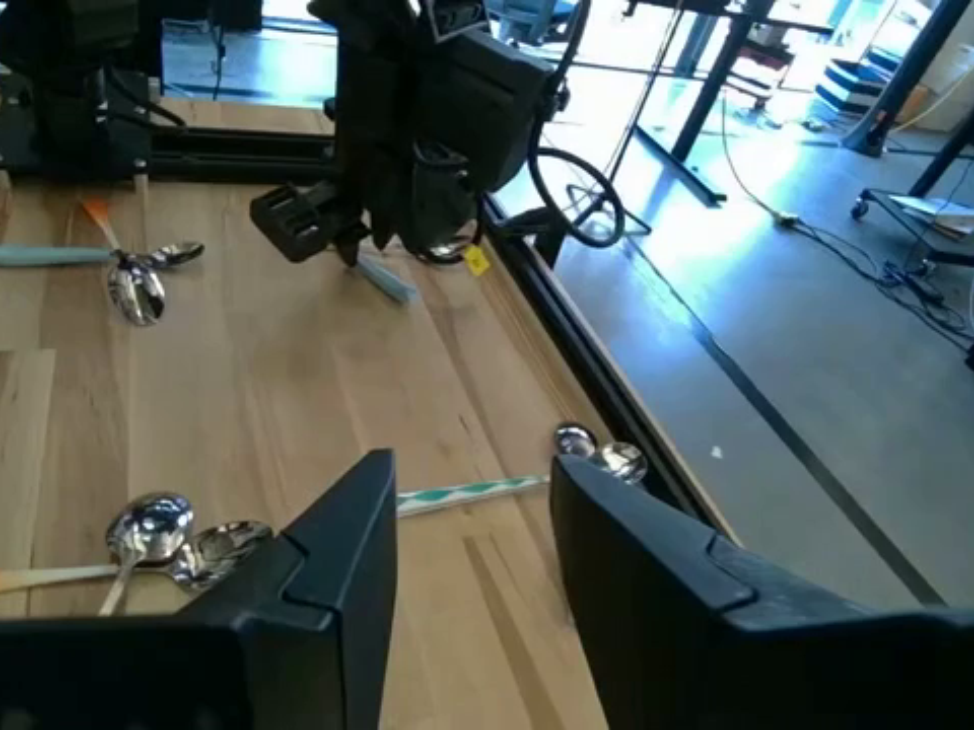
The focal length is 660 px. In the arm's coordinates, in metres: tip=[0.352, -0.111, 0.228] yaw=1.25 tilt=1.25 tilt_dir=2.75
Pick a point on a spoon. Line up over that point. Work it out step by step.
Spoon: at (216, 550)
Where the gripper would land: below the picture
Gap right in the picture ≈ -0.074 m
Gap up in the picture ≈ 0.125 m
Picture right, in the arm's axes = (cos(yaw), sin(yaw)) = (cos(1.25), sin(1.25)) = (0.315, 0.949)
Picture up, in the arm's axes = (-sin(yaw), cos(yaw)) = (-0.949, 0.315)
Move = gap right × picture right + gap up × picture up = -0.074 × (0.315, 0.949) + 0.125 × (-0.949, 0.315) = (-0.142, -0.031) m
New position = tip + move = (0.352, -0.111) + (-0.142, -0.031) = (0.210, -0.142) m
Length of the move = √((-0.142)² + (-0.031)²) = 0.145 m
Lined up to begin with (within 0.02 m)? 0.145 ≥ 0.02, so no
